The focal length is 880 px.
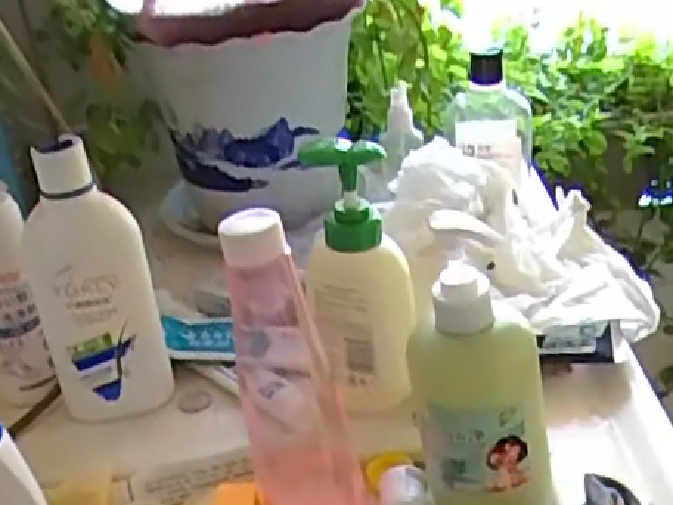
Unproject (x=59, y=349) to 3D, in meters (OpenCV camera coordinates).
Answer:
(-0.184, 0.064, 0.591)

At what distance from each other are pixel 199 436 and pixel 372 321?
15.1 centimetres

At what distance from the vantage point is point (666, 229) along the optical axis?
126.1cm

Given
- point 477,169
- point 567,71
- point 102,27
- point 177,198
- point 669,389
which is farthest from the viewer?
point 669,389

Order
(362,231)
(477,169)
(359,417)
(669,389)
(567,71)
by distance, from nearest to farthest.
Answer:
1. (362,231)
2. (359,417)
3. (477,169)
4. (567,71)
5. (669,389)

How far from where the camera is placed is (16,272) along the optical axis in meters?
0.589

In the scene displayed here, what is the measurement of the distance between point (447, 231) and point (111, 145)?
1.647 feet

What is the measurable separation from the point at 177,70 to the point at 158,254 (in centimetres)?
20.1

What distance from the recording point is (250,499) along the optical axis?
0.499 meters

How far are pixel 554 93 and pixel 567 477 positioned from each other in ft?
2.301

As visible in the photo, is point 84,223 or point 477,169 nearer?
point 84,223

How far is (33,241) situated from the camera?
22.54 inches

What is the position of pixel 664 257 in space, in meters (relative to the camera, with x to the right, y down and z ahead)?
(0.471, 0.007, 1.245)

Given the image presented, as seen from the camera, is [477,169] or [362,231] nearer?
[362,231]

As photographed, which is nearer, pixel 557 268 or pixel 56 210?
pixel 56 210

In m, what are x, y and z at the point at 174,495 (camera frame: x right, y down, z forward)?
(-0.102, 0.153, 0.557)

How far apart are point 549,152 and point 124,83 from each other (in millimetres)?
483

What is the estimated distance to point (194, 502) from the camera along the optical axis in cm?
55.4

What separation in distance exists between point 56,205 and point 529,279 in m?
0.332

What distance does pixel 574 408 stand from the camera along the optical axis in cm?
57.7

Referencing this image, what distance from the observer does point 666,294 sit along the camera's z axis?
1.328 meters

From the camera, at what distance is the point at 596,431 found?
1.823 ft

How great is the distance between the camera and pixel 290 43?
0.734m
